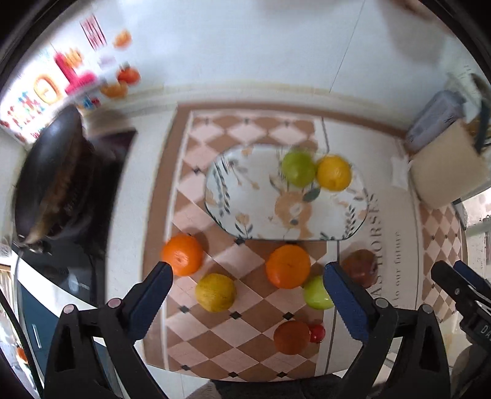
Prompt: To pick up the large orange at <288, 265>, how wide is it across? Give it in cm. Tell me briefly.
Response: Close to 6.2 cm.

